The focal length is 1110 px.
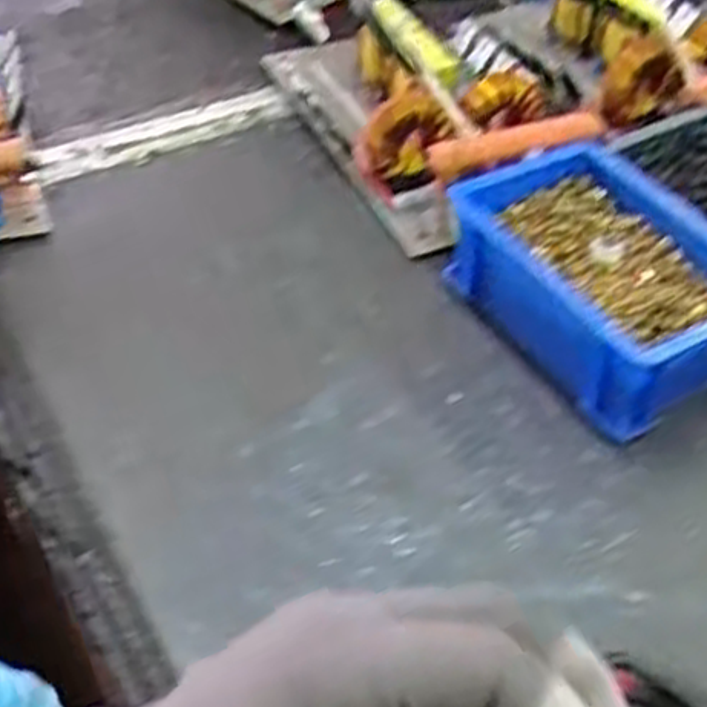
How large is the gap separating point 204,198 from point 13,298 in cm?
13.0

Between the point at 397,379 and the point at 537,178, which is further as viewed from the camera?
the point at 537,178

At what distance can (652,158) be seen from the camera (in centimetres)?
59.9

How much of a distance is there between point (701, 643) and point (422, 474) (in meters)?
0.133

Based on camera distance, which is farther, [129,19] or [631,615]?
[129,19]

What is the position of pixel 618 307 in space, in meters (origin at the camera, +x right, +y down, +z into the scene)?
(0.126, -0.022, 0.518)

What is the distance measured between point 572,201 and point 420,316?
10.3cm

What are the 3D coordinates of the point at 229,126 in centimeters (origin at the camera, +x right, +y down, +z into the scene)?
(-7.6, -14.0, 68.0)

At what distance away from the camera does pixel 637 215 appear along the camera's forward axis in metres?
0.564

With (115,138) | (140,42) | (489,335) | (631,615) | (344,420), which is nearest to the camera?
(631,615)

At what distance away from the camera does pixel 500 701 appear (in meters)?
0.247

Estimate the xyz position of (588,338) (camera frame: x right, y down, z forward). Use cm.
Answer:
(10.5, -0.7, 49.3)

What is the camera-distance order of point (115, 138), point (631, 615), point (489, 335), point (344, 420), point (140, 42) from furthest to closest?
point (140, 42)
point (115, 138)
point (489, 335)
point (344, 420)
point (631, 615)

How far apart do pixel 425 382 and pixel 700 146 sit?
0.223m

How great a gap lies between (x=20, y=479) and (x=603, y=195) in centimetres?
32.1

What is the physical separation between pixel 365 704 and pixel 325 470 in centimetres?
23.7

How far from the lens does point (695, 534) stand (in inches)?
18.31

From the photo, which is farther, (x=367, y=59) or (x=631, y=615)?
(x=367, y=59)

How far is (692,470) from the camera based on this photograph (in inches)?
19.41

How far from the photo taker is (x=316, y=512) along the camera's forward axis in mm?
465

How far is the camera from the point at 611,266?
547 mm

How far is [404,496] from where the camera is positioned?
47.4cm

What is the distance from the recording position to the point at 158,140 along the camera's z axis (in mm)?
664
